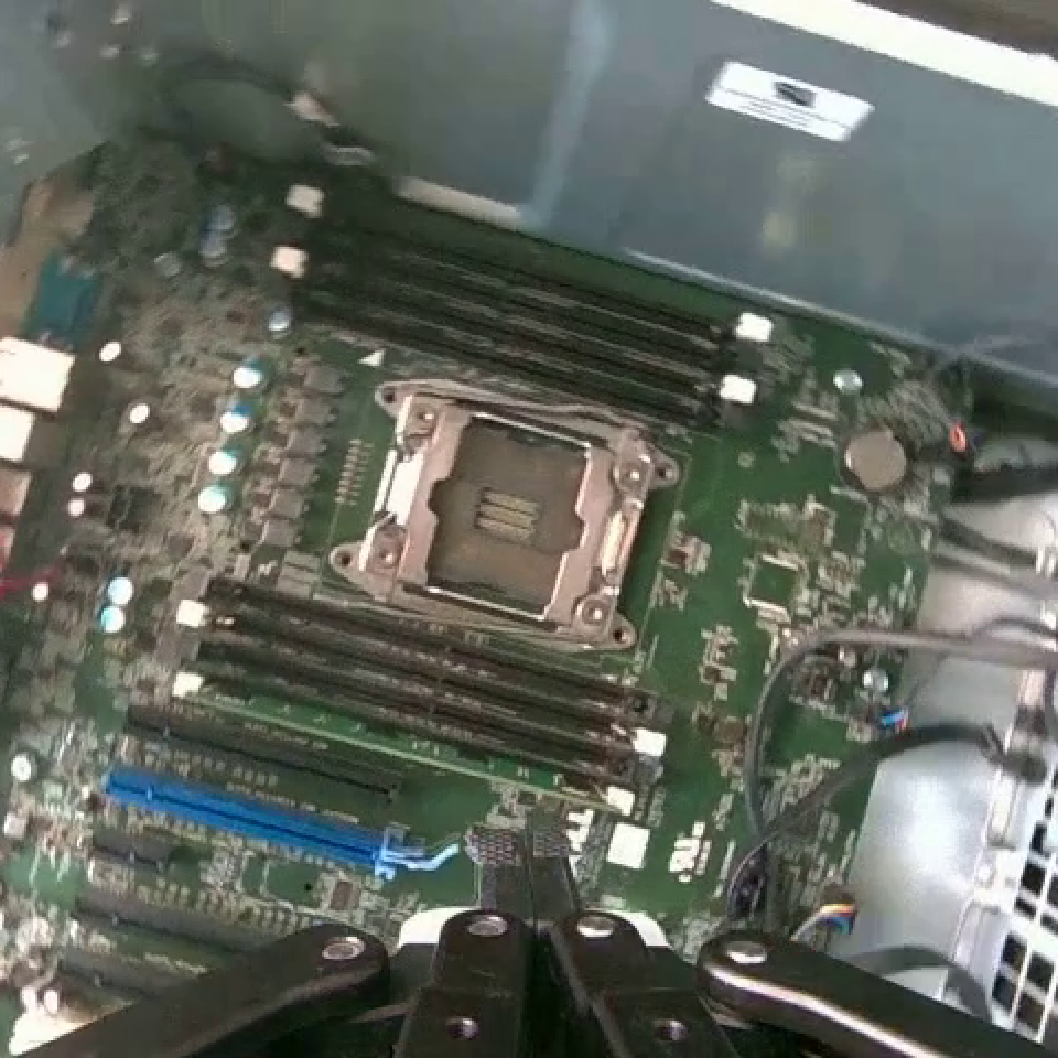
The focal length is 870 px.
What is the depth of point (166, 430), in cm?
28.8
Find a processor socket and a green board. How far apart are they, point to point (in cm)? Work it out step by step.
Processor socket: at (508, 512), depth ≈ 28.9 cm
Green board: at (768, 545), depth ≈ 29.4 cm
Difference in the image plane ≈ 8.9 cm
Depth difference = 29.4 − 28.9 = 0.5 cm
Straight-line distance = √(difference in the image plane² + depth difference²) = √(8.9² + 0.5²) = 8.9 cm
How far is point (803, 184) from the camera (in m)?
0.214
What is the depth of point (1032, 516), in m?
0.316
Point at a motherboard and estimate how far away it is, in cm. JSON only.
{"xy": [444, 519], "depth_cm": 28.7}
